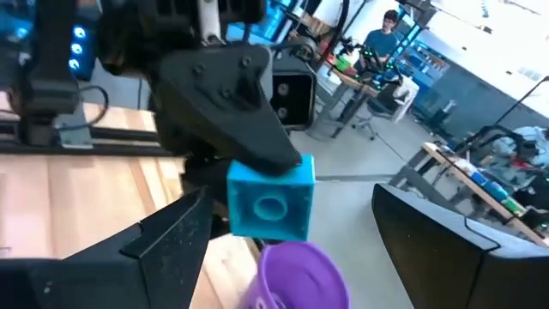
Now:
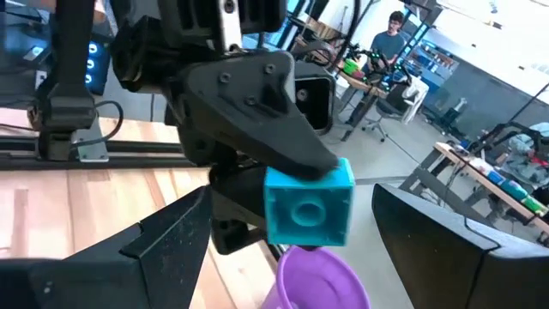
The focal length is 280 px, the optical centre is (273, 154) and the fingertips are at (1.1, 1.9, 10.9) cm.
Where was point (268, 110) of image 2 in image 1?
[242, 103]
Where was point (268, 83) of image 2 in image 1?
[244, 76]
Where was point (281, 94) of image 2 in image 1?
[256, 88]
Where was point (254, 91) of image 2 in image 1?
[230, 83]
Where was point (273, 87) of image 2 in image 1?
[248, 80]
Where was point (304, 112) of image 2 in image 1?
[283, 107]
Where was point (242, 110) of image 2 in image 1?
[215, 101]
